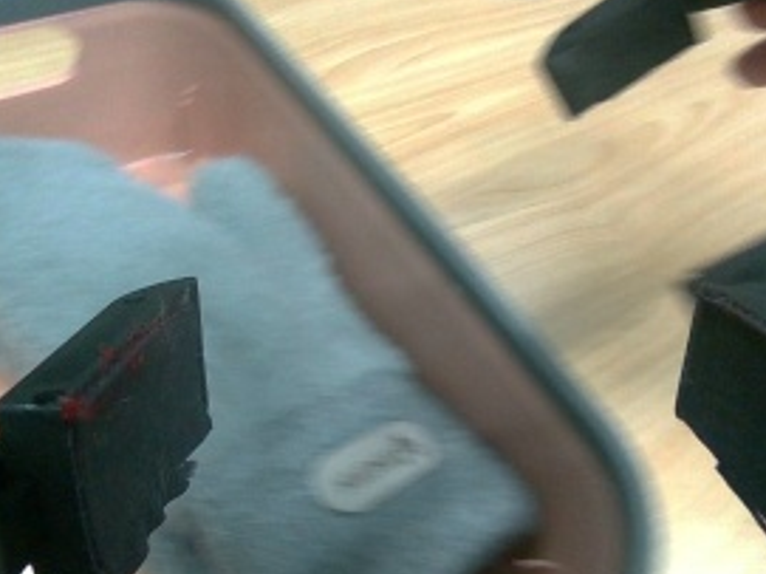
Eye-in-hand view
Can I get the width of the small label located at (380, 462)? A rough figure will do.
around 17 millimeters
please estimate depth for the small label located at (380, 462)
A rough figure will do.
around 160 millimeters
